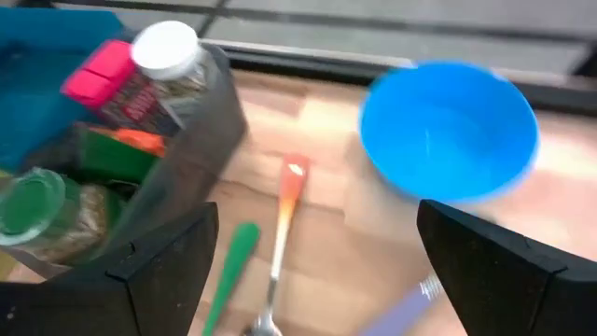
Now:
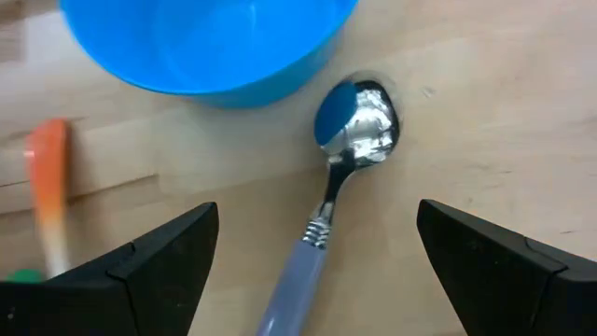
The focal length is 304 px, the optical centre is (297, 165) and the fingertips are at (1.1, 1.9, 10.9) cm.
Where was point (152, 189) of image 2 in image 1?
[340, 219]
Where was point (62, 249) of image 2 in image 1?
[285, 229]
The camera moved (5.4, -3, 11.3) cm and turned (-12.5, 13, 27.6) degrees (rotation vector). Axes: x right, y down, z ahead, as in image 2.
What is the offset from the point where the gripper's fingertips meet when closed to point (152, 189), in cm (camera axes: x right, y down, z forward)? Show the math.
In image 1: (340, 219)
Lens distortion: small
Corrected for the turn = (340, 219) rotated by (12.5, -13, -27.6) degrees = (277, 145)
Disparity in x = 277 - 152 = 125 px
Pixels from centre = 277 - 297 = -20 px
Depth = (focal length · move right - pixels from centre · move ahead) / disparity = (304 · 5.4 - (-20) · 11.3) / 125 = (1641.6 - (-226)) / 125 = 1867.6 / 125 = 14.9 cm
Right of the camera = (x - centre x) · depth / focal length = (152 - 297) · 14.9 / 304 = -7.1 cm
Down from the camera = (y - centre y) · depth / focal length = (189 - 165) · 14.9 / 304 = 1.2 cm
Offset = (right, down, depth) - fingertips = (-7.1, 1.2, 14.9) - (1.1, 1.9, 10.9) = (-8.2, -0.7, 4.0) cm
Is that point where the fingertips would close? no
